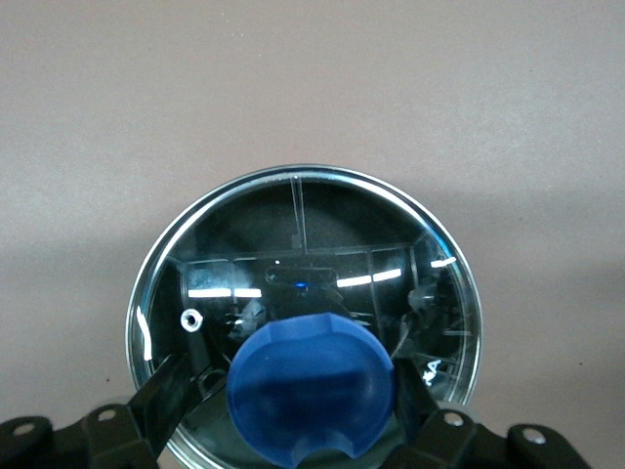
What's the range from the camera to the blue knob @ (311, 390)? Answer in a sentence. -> The depth is 14.3 centimeters.
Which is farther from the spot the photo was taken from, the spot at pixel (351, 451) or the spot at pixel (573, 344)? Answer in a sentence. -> The spot at pixel (573, 344) is more distant.
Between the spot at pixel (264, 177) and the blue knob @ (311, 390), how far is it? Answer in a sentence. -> I get 9.9 centimeters.
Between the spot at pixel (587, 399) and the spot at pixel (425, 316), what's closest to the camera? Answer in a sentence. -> The spot at pixel (425, 316) is nearer.
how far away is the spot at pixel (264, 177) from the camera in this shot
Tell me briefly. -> Approximately 18.3 centimeters.
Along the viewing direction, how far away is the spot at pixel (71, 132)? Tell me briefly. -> 25.5 centimeters from the camera.
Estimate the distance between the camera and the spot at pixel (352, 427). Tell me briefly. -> Roughly 14.2 centimeters.
